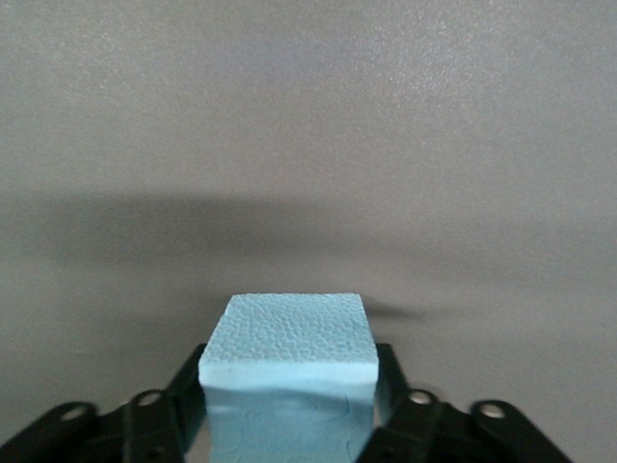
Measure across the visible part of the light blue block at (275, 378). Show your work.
Actual size ≈ 5.7 cm
Opposite edges: (199, 378), (377, 378)
Apparent size = 377 − 199 = 178 px
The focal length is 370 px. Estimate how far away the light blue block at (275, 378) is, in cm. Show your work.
Depth = focal length × actual size / apparent size = 370 × 5.7 / 178 = 11.8 cm
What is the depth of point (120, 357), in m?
0.18
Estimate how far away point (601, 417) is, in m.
0.19
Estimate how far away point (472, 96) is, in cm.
15.6
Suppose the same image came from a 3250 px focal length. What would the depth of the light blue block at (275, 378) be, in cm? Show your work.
Depth = focal length × actual size / apparent size = 3250 × 5.7 / 178 = 104.1 cm
